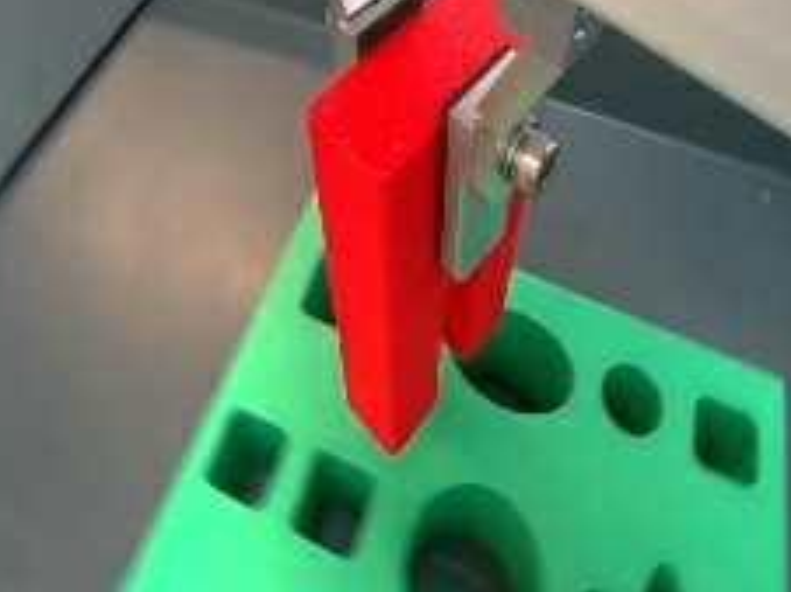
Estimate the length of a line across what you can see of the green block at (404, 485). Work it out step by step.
Actual size: about 24.5 cm
Edge pixels: (176, 485), (785, 485)
Size in the image = 785 - 176 = 609 px
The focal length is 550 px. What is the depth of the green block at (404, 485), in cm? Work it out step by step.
Depth = focal length * actual size / size in the image = 550 * 24.5 / 609 = 22.1 cm
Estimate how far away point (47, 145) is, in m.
0.36
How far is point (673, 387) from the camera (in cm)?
23.7
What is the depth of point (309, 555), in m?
0.21
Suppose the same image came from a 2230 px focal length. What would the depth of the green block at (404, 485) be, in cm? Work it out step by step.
Depth = focal length * actual size / size in the image = 2230 * 24.5 / 609 = 89.7 cm
